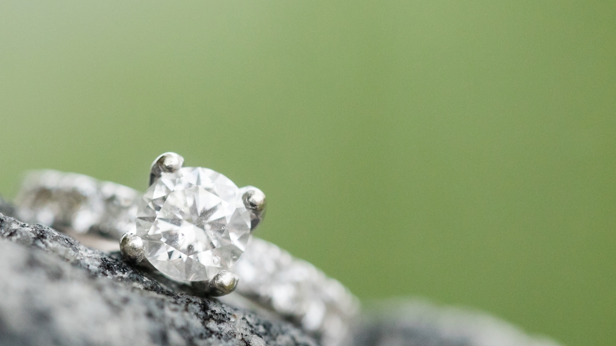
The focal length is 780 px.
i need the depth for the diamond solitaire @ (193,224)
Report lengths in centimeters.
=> 3.9 cm
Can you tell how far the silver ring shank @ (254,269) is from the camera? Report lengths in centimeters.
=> 4.4 cm
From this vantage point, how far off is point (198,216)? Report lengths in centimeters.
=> 3.9 cm
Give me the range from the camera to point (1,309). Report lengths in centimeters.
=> 2.5 cm
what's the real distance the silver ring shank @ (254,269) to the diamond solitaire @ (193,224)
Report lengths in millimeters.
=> 7 mm
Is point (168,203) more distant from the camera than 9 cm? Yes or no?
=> no
